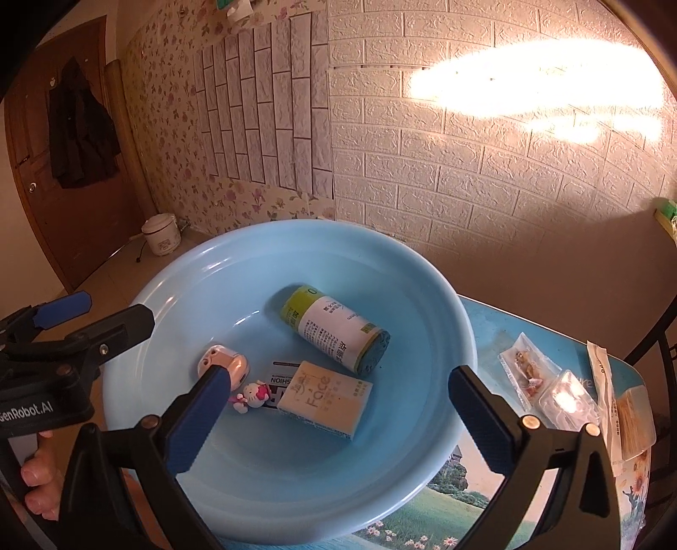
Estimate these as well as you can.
Prompt: Checking: how far is the tissue pack at <326, 398> from my camera right now? (Unit: m)
Response: 0.188

Prompt: Guess how far the blue basin at <459, 339> is from the lens. (Unit: m)
Response: 0.141

Prompt: How far away does the spot at <179, 336> sit from the point where this was shot? (Unit: m)
Response: 0.202

Prompt: camera to the spot at <220, 460> distance pls
(Unit: m)
Response: 0.153

Prompt: Distance of the spot at <208, 352> from the lens? (Unit: m)
Response: 0.215

Prompt: What depth would a depth sensor at the camera report for the spot at <163, 134>? (Unit: m)
Response: 0.989

